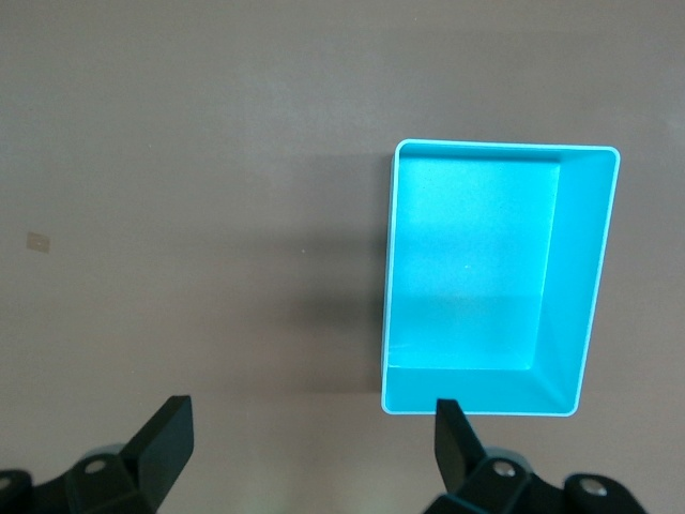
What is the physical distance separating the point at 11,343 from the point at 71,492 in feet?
2.059

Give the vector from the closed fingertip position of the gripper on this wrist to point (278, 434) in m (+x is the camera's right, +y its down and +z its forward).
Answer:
(-0.087, 0.200, 0.447)

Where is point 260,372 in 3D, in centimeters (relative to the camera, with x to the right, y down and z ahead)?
(-12.1, 16.2, 59.1)

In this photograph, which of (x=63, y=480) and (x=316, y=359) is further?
(x=316, y=359)

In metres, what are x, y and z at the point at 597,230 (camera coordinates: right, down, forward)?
(0.285, -0.031, 0.463)

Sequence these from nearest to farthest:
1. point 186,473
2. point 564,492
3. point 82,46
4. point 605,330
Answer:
point 564,492 < point 82,46 < point 605,330 < point 186,473

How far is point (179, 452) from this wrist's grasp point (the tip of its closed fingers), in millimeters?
52

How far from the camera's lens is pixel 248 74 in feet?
1.669

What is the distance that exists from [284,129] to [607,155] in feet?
1.225

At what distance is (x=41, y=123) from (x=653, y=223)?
80.9 centimetres

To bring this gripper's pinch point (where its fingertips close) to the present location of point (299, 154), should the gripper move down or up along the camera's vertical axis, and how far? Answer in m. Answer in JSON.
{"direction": "up", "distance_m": 0.193}

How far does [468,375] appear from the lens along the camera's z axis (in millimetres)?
578

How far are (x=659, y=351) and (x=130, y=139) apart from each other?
78.5cm

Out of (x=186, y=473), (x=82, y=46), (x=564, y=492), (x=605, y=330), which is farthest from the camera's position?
(x=186, y=473)

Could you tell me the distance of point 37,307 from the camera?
0.566m

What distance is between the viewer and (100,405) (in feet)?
1.962

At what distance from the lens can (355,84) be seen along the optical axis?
513 millimetres

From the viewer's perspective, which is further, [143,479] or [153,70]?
[153,70]

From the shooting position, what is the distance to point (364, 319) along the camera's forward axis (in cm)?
57.6

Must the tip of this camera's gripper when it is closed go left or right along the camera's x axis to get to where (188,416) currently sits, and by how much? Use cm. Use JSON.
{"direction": "left", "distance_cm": 4.5}

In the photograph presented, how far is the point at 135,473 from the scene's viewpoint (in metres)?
0.113

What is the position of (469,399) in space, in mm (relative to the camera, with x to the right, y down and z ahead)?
(157, 178, 521)

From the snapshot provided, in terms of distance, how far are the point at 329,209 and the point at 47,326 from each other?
42.5cm

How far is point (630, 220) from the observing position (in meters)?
0.552

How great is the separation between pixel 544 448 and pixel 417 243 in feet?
1.230

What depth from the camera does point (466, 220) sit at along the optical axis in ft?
1.800

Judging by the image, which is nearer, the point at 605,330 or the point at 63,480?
the point at 63,480
